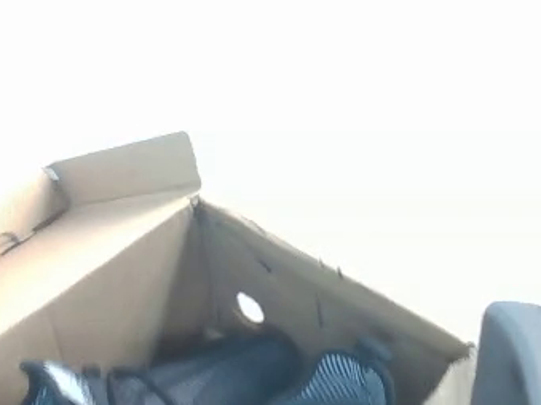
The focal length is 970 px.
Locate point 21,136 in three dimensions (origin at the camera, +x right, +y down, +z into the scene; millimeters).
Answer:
(-196, -52, 748)

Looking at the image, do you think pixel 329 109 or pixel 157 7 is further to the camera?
pixel 329 109

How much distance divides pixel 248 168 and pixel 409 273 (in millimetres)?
188

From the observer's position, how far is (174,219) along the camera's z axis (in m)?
0.633

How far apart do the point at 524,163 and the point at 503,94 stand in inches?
4.15

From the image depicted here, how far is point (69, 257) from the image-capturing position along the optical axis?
636mm

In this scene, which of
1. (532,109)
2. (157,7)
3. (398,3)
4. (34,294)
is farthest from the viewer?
(398,3)

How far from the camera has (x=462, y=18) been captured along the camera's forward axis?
1.160 meters

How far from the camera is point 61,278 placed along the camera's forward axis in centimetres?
60.2

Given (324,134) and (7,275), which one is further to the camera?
(324,134)

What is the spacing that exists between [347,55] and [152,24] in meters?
0.264

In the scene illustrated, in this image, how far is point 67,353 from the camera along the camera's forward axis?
23.78 inches

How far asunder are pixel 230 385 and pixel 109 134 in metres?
0.293

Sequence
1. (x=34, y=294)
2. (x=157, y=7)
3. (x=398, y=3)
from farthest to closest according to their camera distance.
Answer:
(x=398, y=3), (x=157, y=7), (x=34, y=294)

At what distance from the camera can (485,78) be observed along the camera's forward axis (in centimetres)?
95.5

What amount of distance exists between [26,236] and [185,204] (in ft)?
0.562

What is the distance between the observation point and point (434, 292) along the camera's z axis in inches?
29.13

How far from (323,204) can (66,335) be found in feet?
0.971

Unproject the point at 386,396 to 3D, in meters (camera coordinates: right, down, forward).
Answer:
(0.065, 0.110, 0.562)

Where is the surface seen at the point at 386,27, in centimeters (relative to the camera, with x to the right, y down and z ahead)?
(12.3, -18.6, 103.9)

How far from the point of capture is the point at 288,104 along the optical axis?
37.06 inches

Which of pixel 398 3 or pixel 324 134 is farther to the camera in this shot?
pixel 398 3

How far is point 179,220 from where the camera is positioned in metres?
0.637
